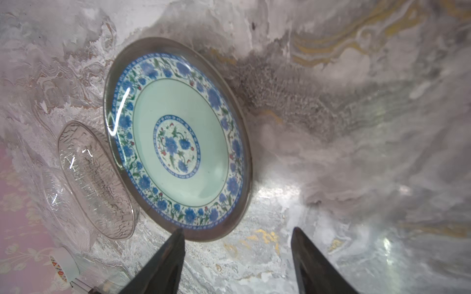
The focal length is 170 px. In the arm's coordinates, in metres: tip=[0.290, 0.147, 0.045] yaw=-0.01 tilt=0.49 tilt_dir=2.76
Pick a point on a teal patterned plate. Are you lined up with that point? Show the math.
Teal patterned plate: pixel (178, 142)
Spot straight below the gripper: (257, 202)
Error right in the picture ≈ -0.071 m
Error up in the picture ≈ 0.036 m
Picture right, in the arm's axes = (cos(yaw), sin(yaw)) = (cos(-0.01), sin(-0.01)) = (1.000, -0.010)
Picture up, in the arm's axes = (-sin(yaw), cos(yaw)) = (0.010, 1.000)
Move = error right × picture right + error up × picture up = -0.071 × (1.000, -0.010) + 0.036 × (0.010, 1.000) = (-0.071, 0.037) m
New position = tip + move = (0.290, 0.147) + (-0.071, 0.037) = (0.219, 0.184) m
Length of the move = √((-0.071)² + 0.037²) = 0.080 m
Lined up (within 0.02 m)? 0.080 ≥ 0.02, so no
